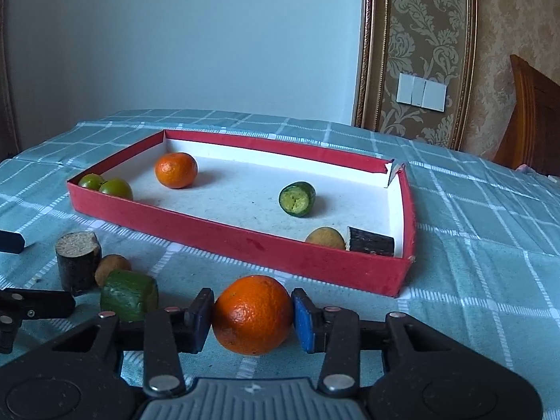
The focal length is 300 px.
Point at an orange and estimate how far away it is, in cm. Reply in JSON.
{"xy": [252, 314], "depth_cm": 11.8}
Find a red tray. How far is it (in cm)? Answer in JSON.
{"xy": [247, 243], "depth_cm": 20.9}
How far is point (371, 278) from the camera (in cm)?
19.0
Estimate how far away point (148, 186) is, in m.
0.322
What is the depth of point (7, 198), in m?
0.304
